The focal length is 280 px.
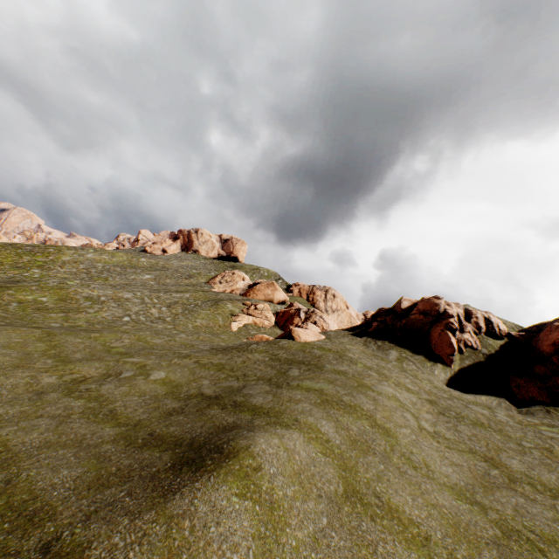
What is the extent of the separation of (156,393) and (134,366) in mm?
4220

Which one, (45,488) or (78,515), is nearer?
(78,515)

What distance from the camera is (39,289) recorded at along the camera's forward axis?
34.0 meters

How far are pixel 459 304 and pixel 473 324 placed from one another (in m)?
2.79

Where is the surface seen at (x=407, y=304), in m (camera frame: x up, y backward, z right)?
(-2.41, -27.11, 12.41)

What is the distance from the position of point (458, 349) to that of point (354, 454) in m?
17.6

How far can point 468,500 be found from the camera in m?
8.23

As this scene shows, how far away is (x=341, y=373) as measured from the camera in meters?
15.4

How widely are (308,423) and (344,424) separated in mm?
1648

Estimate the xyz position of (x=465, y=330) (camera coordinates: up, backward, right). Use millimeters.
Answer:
(-4159, -22750, 15179)

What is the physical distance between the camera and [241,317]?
1649 inches

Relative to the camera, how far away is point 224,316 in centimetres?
4062

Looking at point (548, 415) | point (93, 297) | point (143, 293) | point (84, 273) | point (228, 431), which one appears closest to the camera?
point (228, 431)

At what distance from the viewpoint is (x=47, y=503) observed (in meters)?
5.67

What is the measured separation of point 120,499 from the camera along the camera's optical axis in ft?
18.5

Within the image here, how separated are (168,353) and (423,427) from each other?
15987mm

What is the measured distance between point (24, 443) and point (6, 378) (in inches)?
263

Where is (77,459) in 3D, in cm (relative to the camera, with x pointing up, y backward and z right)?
(-475, -736, -532)

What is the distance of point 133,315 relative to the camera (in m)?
34.1

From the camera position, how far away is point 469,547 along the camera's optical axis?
6582mm

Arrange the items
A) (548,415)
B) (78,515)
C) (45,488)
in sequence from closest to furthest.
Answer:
(78,515) < (45,488) < (548,415)

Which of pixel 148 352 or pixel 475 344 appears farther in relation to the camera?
pixel 475 344
